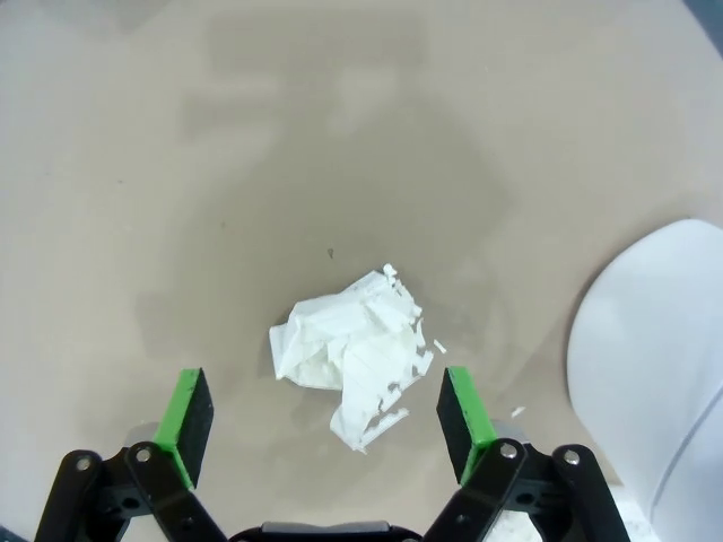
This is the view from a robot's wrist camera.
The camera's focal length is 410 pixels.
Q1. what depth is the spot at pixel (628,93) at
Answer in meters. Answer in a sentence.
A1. The spot at pixel (628,93) lies at roughly 0.145 m from the camera.

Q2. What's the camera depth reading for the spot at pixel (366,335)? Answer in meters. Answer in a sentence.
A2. The spot at pixel (366,335) sits 0.161 m from the camera.

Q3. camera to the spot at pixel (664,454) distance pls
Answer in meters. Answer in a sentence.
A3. The distance from the camera to the spot at pixel (664,454) is 0.117 m.

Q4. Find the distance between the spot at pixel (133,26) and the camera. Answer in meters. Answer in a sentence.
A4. Relative to the camera, the spot at pixel (133,26) sits at a depth of 0.114 m.

